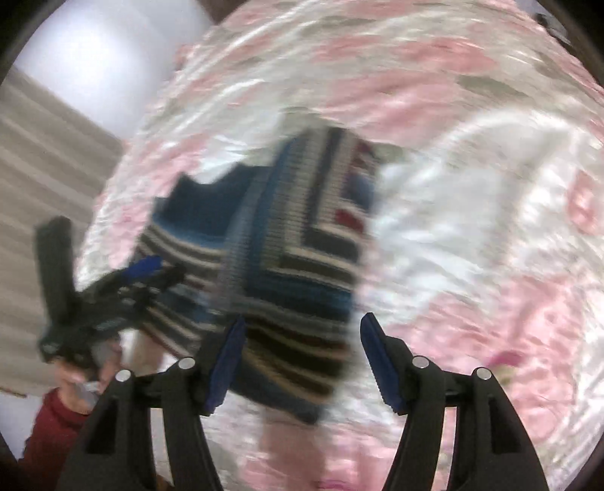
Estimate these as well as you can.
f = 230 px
Question: Estimate the true distance between point column 164, row 289 and point column 210, row 368.
(A) 16.7 in
(B) 7.6 in
(C) 5.1 in
(D) 11.3 in
Answer: (C) 5.1 in

Question: Please tell me the depth of point column 108, row 334 as seen from the camera.
(A) 3.6 in
(B) 5.1 in
Answer: (B) 5.1 in

Question: Camera-to-point column 453, row 277 range?
(A) 7.0 in
(B) 0.7 in
(C) 3.3 in
(D) 1.5 in
Answer: (A) 7.0 in

